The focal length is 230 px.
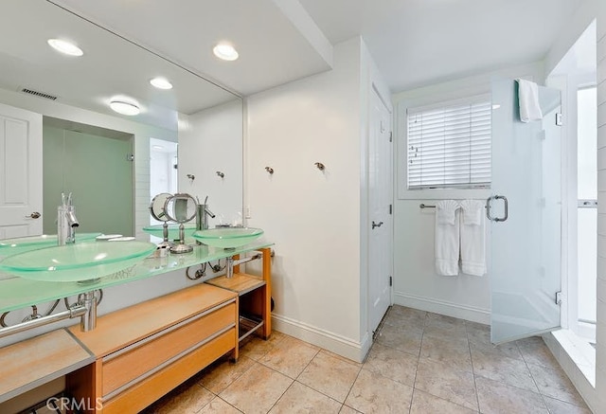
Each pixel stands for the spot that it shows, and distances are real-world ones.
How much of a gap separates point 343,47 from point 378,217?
135cm

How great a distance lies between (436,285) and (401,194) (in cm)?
98

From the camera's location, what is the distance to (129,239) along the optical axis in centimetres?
144

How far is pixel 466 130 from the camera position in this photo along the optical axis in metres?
2.21

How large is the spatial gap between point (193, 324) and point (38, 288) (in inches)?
27.1

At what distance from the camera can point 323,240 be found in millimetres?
1807

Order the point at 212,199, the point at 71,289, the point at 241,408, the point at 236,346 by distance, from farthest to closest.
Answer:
1. the point at 212,199
2. the point at 236,346
3. the point at 241,408
4. the point at 71,289

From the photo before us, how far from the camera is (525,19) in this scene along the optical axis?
1.50m

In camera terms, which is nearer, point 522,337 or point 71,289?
point 71,289

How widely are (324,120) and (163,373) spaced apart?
1.82m

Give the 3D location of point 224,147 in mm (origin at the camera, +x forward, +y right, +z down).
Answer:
(2135, -710, -542)

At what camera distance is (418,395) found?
1.36 m

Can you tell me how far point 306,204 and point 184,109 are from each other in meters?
1.23

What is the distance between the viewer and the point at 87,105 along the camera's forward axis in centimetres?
136

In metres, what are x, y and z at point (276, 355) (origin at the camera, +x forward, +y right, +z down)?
(1.71, -0.20, 1.08)

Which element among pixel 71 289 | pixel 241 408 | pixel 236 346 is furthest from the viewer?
pixel 236 346

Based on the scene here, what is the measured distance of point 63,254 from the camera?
1113mm

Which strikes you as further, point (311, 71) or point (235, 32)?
point (311, 71)

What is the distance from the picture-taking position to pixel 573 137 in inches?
68.4

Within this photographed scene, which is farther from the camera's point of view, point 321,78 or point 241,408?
point 321,78

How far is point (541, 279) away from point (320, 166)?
6.22 ft

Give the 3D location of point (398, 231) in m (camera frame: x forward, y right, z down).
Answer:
(2.54, 1.03, 0.27)

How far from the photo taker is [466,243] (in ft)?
7.08
